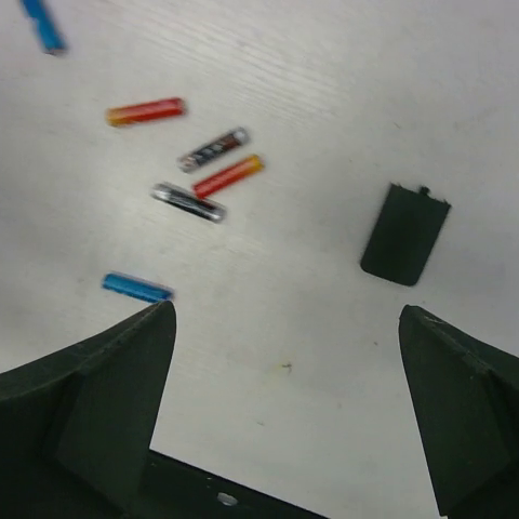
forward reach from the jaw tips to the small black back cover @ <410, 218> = 100mm.
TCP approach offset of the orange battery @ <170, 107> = 136mm.
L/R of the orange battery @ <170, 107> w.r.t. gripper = Left.
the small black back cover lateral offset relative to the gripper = 72mm right.
